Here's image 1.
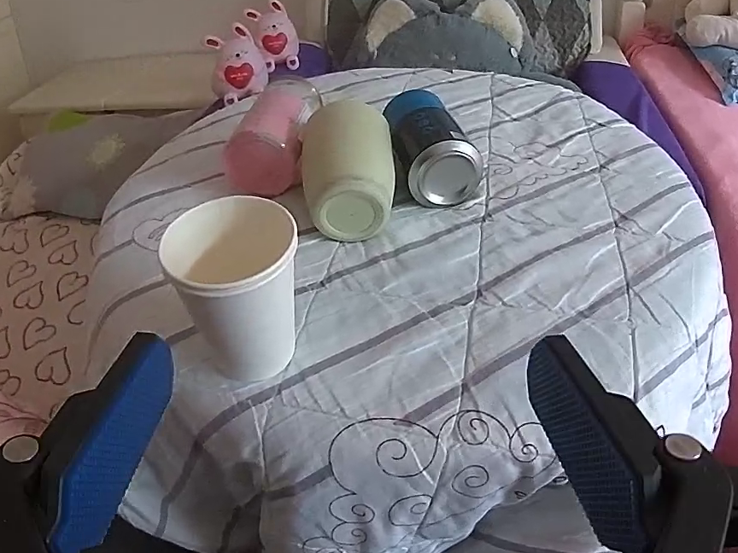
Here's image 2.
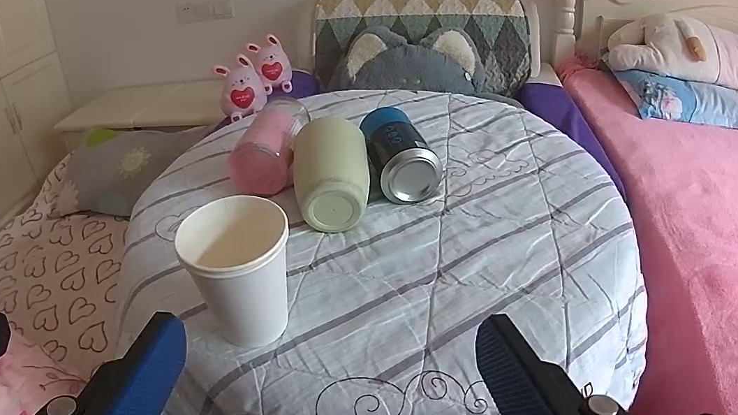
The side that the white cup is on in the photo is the left.
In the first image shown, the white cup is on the left.
